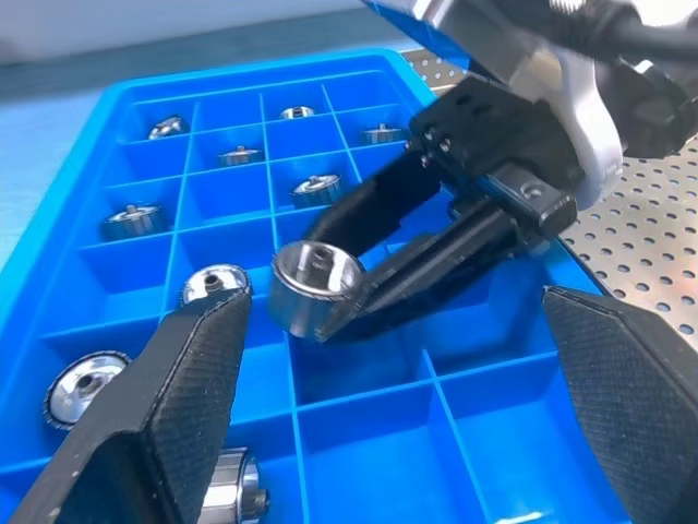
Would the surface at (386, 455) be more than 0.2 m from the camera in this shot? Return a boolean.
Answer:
False
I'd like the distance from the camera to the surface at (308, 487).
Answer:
Approx. 0.159 m.
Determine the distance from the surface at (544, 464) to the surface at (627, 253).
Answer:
Approx. 0.158 m.
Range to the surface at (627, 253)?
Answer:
Approx. 0.257 m.
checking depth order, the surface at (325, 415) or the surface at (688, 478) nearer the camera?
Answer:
The surface at (688, 478).
